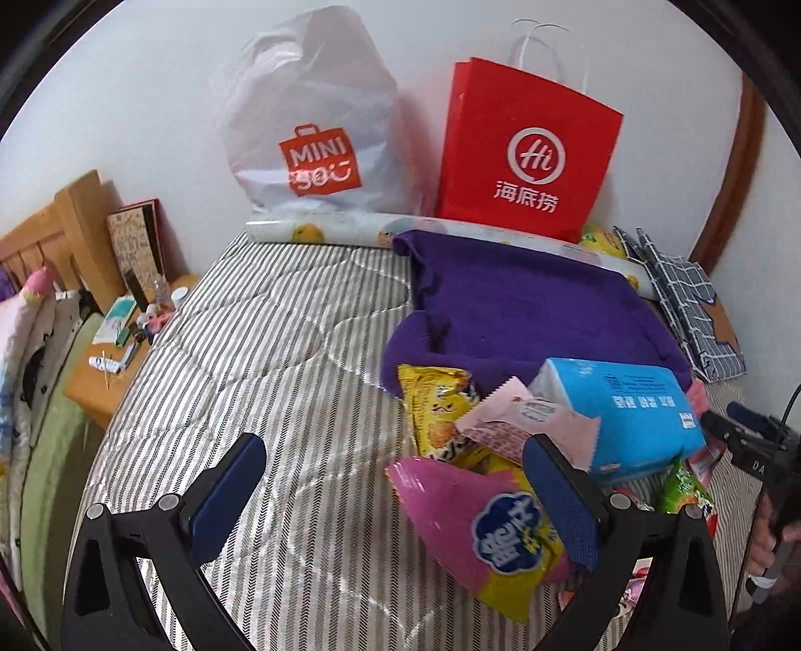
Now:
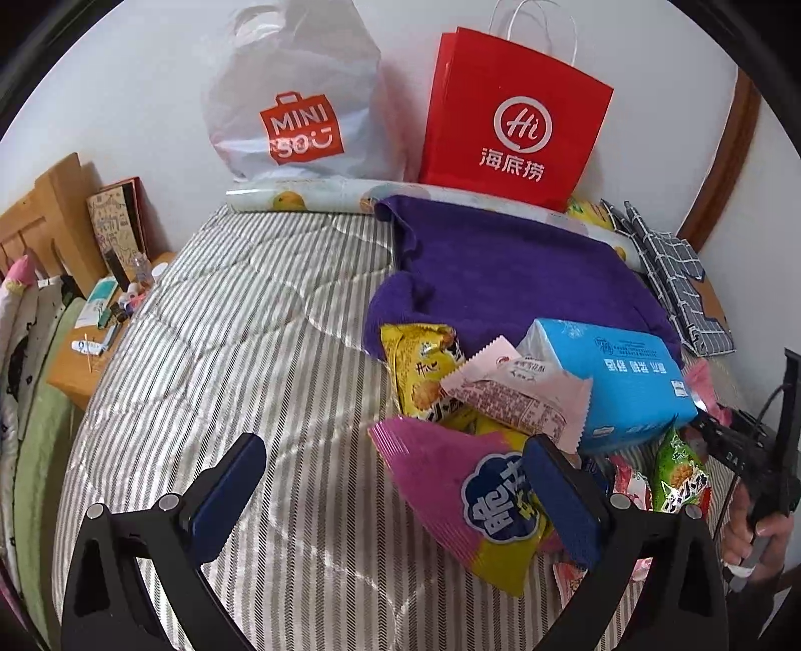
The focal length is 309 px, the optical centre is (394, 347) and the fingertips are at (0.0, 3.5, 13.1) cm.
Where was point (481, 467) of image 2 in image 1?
[491, 506]
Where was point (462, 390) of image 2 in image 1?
[476, 430]
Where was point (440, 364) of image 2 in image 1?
[455, 405]
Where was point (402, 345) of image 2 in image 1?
[419, 385]
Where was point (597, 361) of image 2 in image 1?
[607, 399]
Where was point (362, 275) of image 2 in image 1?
[380, 311]
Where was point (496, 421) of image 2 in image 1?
[507, 460]
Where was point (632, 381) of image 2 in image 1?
[640, 417]
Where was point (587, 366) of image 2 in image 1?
[597, 404]
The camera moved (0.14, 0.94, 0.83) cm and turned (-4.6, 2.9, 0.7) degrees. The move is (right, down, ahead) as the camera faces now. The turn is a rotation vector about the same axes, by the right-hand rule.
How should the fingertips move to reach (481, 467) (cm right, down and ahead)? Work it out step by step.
In image 1: (491, 506)
Lens distortion: too large to triangulate
Estimated depth ≈ 11.0 cm
Right of the camera ≈ 3.4 cm
Down from the camera ≈ 4.6 cm
Offset = (right, down, depth) − fingertips = (3.4, 4.6, 11.0) − (0.0, 3.5, 13.1) = (3.4, 1.1, -2.1) cm
Would the fingertips close on that exact spot? maybe
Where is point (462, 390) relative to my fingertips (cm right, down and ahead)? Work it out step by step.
In image 1: (476, 430)
Lens distortion: too large to triangulate
Estimated depth ≈ 15.8 cm
Right of the camera = (x − centre x) × depth ÷ focal length = (462 − 394) × 15.8 ÷ 309 = 3.5 cm
Down from the camera = (y − centre y) × depth ÷ focal length = (390 − 347) × 15.8 ÷ 309 = 2.2 cm
Offset = (right, down, depth) − fingertips = (3.5, 2.2, 15.8) − (0.0, 3.5, 13.1) = (3.5, -1.3, 2.7) cm
Would the fingertips close on that exact spot? no
